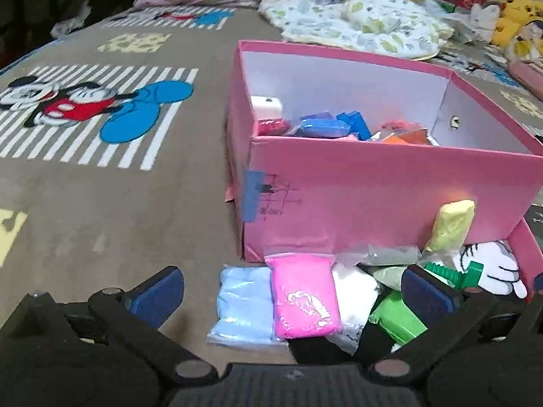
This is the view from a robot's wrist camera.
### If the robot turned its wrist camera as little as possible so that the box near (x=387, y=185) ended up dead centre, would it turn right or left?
Right

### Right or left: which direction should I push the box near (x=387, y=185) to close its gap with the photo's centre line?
Left

